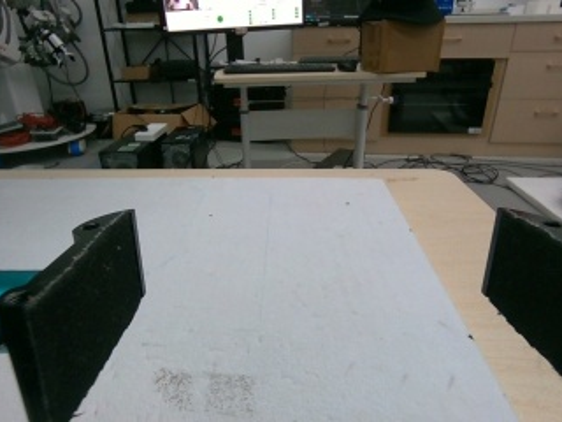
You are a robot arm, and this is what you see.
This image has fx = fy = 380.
Query: Of the spot at (441, 261) and the spot at (403, 55), is the latter farther from the camera?
Result: yep
Query: Depth of the spot at (304, 34) from the viewer? Give it in inches.
Result: 99.9 inches
Query: how far behind the spot at (396, 375), depth-wise, is the spot at (285, 231)? Give it in inches.
Result: 5.5 inches
Query: How far away from the viewer does the spot at (50, 71) sit? Give it in inches.
Result: 128.9 inches
Query: What is the depth value of the spot at (450, 224)? Give it in inches.
Result: 15.0 inches
